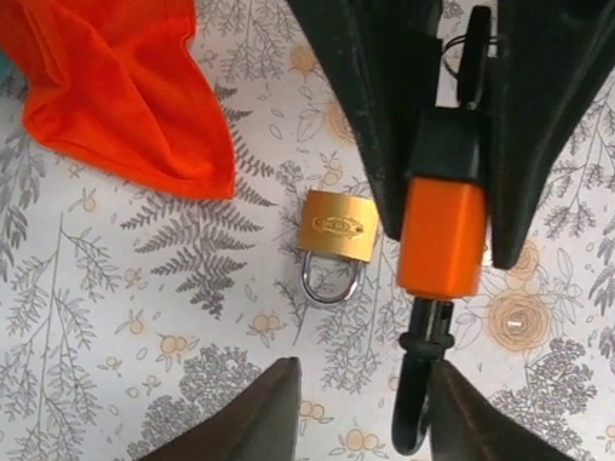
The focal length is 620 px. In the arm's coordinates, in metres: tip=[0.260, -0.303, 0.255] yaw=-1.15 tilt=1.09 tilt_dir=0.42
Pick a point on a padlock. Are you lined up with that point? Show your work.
Padlock: at (337, 229)
Going straight down, the gripper lands at: (365, 403)
Gap right in the picture ~ -0.018 m
Gap up in the picture ~ 0.107 m
Picture right, in the arm's axes = (cos(yaw), sin(yaw)) = (cos(-1.15), sin(-1.15)) = (0.408, -0.913)
Picture up, in the arm's axes = (-sin(yaw), cos(yaw)) = (0.913, 0.408)
Move = gap right * picture right + gap up * picture up = -0.018 * (0.408, -0.913) + 0.107 * (0.913, 0.408) = (0.090, 0.060) m
Target = tip + move = (0.260, -0.303) + (0.090, 0.060) = (0.350, -0.243) m
Length of the move = sqrt(0.090**2 + 0.060**2) = 0.108 m
Lined up (within 0.02 m)? 0.108 >= 0.02, so no
